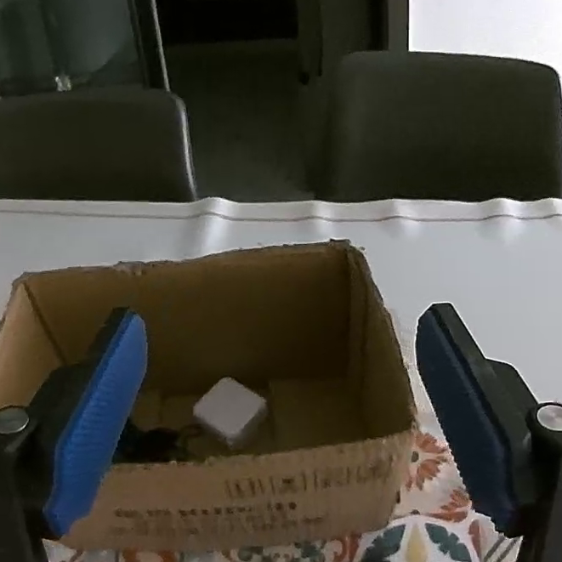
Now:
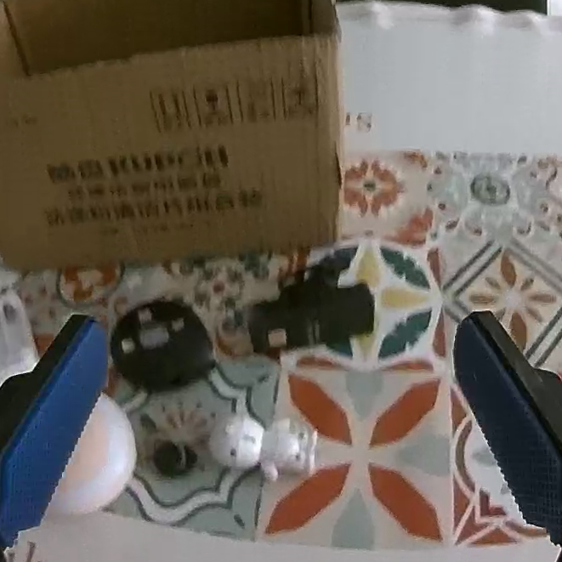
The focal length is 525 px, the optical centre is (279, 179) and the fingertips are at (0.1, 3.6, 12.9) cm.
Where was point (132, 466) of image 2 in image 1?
out of view
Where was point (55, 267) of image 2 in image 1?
[112, 548]
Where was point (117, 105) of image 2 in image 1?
[192, 486]
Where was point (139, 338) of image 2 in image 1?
out of view
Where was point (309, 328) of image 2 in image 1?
out of view
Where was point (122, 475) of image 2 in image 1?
out of view
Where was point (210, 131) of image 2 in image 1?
[283, 495]
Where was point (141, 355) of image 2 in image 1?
out of view
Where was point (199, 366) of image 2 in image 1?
out of view
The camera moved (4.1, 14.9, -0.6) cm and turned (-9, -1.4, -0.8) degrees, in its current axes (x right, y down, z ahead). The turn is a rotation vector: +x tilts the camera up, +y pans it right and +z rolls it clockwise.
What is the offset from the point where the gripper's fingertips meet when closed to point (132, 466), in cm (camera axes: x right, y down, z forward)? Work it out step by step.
Same point in image 1: out of view, so can't triangulate
Depth ≈ 21.6 cm
Right of the camera ≈ -7.0 cm
Down from the camera ≈ 13.6 cm
From the fingertips = (right, down, depth) - fingertips = (-7.0, 13.6, 21.6) - (0.1, 3.6, 12.9) = (-7.1, 10.0, 8.7) cm
Between the fingers? no
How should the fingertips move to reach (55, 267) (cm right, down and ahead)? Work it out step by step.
Same point in image 1: (112, 548)
Lens distortion: too large to triangulate
Depth ≈ 33.4 cm
Right of the camera ≈ -15.3 cm
Down from the camera ≈ 6.0 cm
From the fingertips = (right, down, depth) - fingertips = (-15.3, 6.0, 33.4) - (0.1, 3.6, 12.9) = (-15.4, 2.4, 20.5) cm
Between the fingers? no
